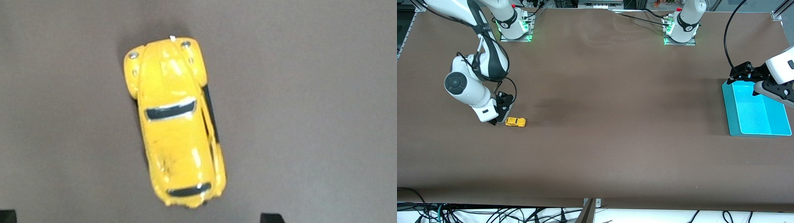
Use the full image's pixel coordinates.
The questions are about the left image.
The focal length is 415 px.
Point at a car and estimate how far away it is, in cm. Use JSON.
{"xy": [173, 125], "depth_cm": 22.9}
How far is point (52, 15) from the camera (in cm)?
25.6
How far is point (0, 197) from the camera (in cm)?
27.5
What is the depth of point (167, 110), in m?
0.23
